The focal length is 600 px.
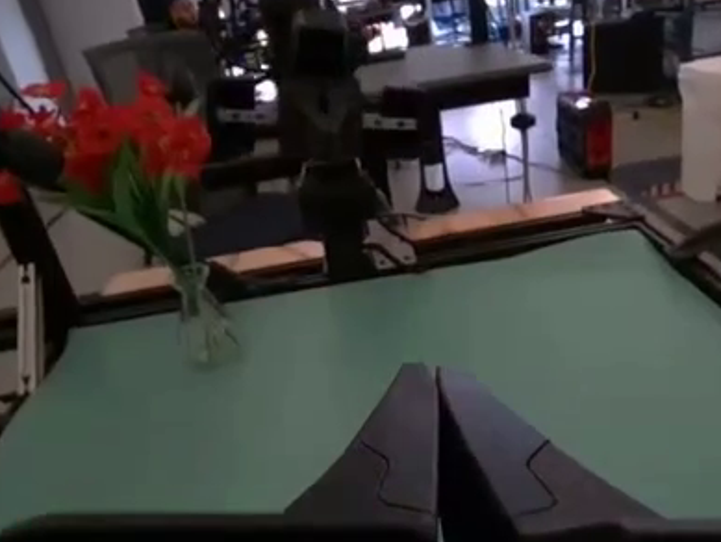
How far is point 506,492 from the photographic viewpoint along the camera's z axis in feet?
0.205

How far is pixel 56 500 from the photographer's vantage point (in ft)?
1.623

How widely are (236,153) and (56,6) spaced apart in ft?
17.757

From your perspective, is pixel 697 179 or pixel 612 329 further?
pixel 697 179

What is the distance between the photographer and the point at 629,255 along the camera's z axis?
2.279ft

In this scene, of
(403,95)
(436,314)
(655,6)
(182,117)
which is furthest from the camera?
(655,6)

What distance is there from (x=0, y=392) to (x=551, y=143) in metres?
3.677

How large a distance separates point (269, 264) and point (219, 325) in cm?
22.9

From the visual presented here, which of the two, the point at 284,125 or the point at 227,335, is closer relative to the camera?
the point at 284,125

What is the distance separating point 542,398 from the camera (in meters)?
0.507

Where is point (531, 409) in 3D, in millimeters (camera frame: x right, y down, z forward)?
(143, 116, 498)

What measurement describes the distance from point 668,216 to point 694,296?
2.533 metres

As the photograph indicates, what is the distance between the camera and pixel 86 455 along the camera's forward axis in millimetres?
539

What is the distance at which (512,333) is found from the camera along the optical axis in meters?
0.598

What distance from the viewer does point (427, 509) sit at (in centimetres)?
6.0

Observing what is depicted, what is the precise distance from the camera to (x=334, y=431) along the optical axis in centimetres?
51.3

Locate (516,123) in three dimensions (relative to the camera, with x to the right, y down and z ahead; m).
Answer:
(0.407, -0.384, 1.573)

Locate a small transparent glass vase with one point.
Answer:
[202,327]
